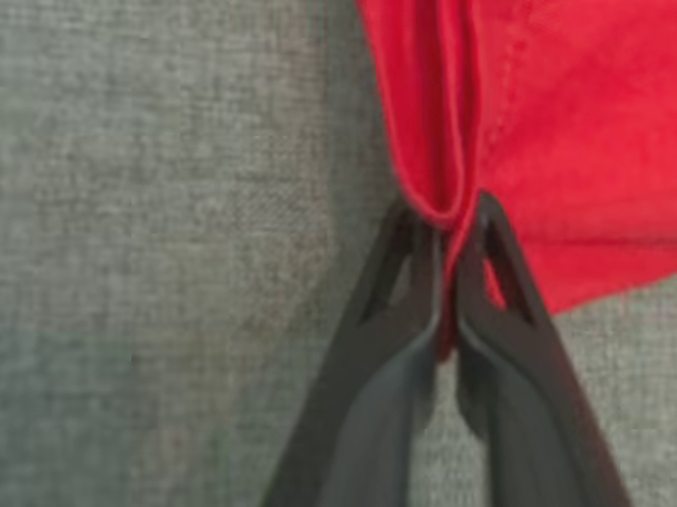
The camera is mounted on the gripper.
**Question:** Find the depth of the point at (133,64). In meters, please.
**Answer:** The depth is 0.102 m.

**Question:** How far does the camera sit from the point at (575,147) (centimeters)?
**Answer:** The camera is 11.5 cm from the point at (575,147).

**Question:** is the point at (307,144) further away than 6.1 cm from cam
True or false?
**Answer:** True.

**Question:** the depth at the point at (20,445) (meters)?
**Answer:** Roughly 0.097 m.

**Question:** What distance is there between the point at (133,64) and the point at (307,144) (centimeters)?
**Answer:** I'd say 2.6 cm.

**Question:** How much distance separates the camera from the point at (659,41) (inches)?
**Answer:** Looks like 4.7 in.

